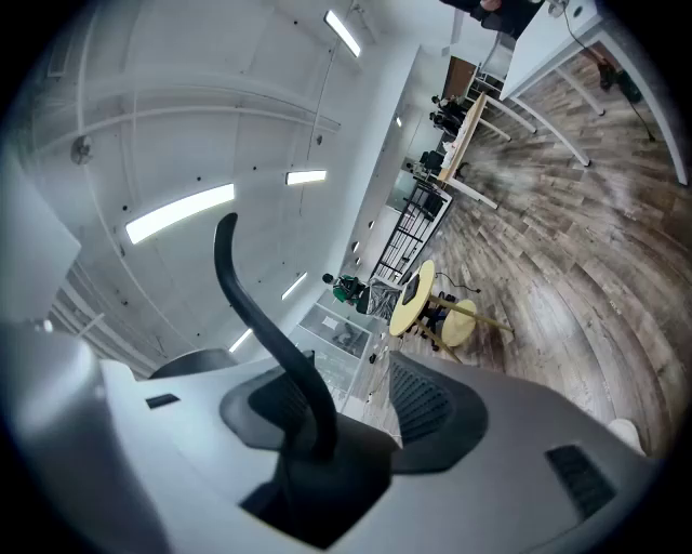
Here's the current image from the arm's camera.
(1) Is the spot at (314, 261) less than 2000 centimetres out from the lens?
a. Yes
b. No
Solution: a
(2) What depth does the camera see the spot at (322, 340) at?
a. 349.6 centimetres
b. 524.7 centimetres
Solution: b
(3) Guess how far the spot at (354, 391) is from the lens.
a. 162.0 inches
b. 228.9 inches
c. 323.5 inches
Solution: a
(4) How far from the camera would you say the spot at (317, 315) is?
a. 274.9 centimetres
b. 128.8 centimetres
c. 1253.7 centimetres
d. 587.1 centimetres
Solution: d
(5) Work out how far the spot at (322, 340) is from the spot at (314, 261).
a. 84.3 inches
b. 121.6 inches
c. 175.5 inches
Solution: b
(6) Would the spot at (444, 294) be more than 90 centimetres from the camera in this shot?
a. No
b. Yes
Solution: b
